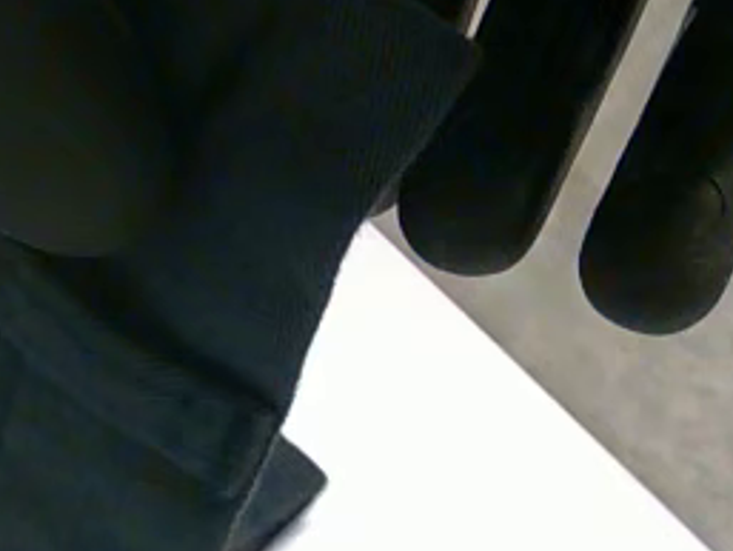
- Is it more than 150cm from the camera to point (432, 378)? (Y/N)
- N
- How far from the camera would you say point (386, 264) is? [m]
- It's roughly 0.726m from the lens.
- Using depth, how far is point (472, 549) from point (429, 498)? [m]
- My estimate is 0.031m.
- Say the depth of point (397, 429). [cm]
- Somewhere near 56.0cm.
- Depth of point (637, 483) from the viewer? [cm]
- I'd say 68.6cm.
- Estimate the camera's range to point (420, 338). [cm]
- Point (420, 338) sits about 66.3cm away.
